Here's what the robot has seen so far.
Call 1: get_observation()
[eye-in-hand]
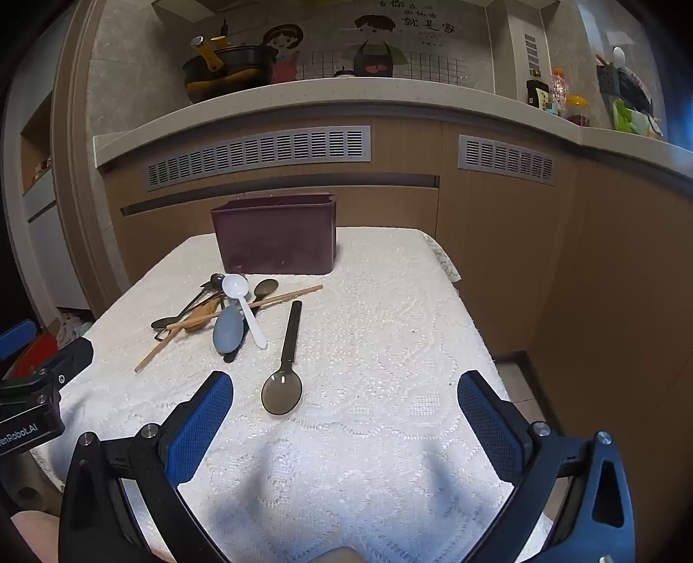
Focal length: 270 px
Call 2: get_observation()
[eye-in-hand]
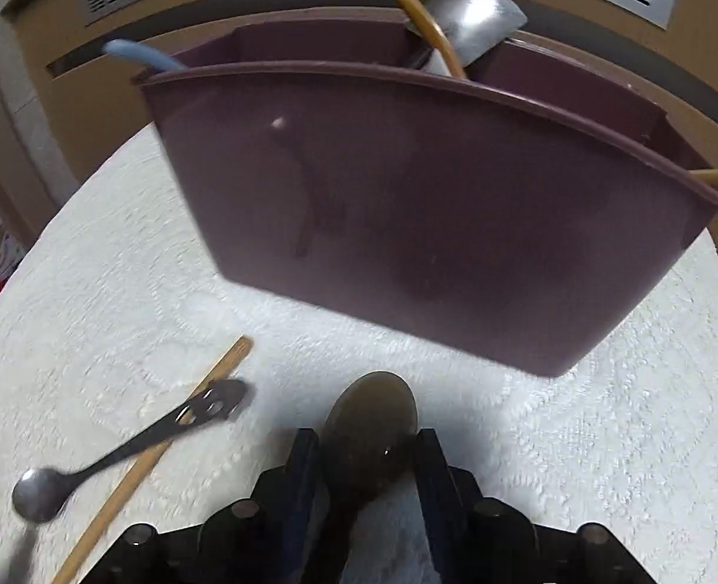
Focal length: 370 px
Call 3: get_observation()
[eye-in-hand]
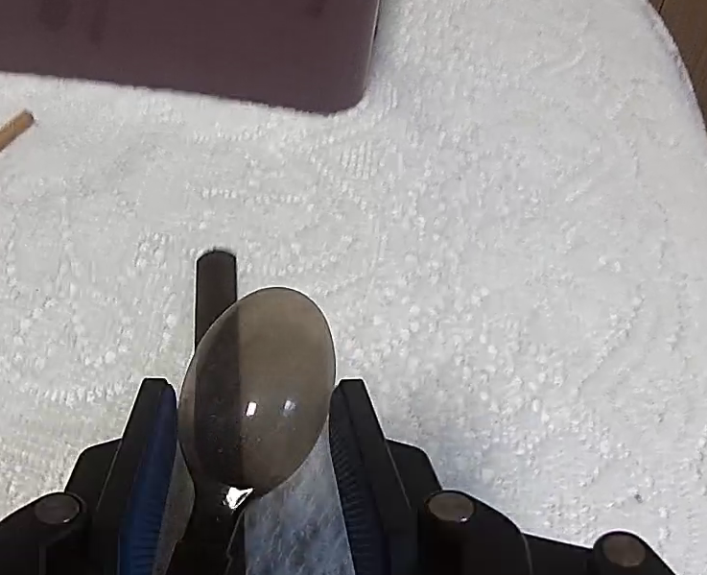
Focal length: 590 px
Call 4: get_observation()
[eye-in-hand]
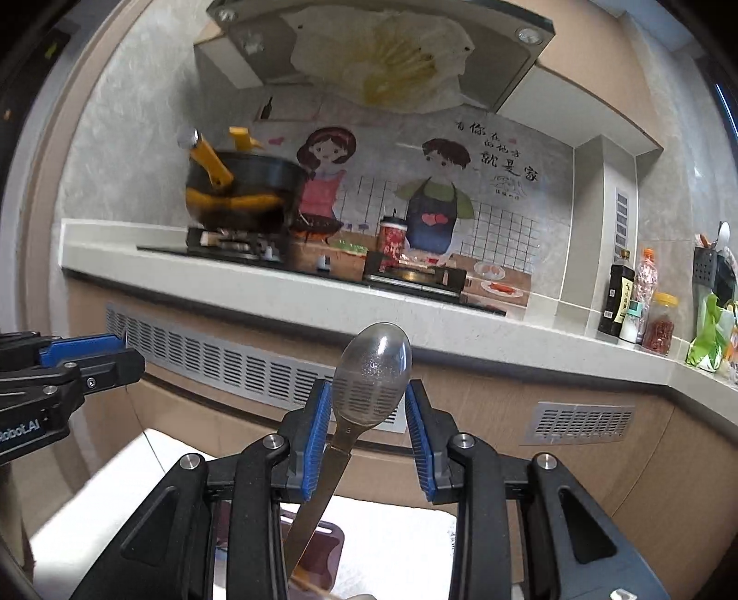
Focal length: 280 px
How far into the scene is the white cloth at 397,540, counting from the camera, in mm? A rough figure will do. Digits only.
313
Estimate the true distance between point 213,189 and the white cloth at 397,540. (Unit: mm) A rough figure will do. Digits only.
698
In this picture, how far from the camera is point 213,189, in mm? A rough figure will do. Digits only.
476
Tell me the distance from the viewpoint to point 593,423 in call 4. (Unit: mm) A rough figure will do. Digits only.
356
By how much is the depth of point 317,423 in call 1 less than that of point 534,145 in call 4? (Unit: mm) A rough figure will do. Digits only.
591
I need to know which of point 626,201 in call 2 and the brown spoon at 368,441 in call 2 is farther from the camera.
brown spoon at 368,441 in call 2
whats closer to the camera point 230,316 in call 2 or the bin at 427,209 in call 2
bin at 427,209 in call 2
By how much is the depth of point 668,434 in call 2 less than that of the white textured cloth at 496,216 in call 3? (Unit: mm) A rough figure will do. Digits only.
81
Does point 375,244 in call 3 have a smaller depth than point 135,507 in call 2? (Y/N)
N.
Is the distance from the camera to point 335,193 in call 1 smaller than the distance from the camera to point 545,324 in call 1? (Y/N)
Y.
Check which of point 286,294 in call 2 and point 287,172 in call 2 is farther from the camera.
point 286,294 in call 2
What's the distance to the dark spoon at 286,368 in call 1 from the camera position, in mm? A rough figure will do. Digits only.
225
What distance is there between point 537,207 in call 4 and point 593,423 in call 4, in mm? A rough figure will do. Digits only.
760
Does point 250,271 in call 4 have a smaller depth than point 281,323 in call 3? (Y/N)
N.
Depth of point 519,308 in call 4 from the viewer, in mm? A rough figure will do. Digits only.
866
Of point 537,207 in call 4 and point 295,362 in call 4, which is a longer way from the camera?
point 537,207 in call 4
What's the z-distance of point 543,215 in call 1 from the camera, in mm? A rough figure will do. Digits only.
528
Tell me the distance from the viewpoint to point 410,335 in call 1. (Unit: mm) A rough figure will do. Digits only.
268
